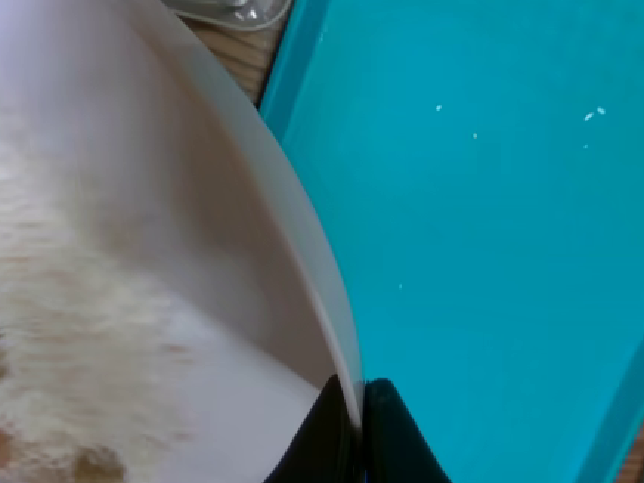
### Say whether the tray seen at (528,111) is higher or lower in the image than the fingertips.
Higher.

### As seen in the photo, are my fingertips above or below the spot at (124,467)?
Above.

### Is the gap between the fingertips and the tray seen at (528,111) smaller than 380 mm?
Yes.

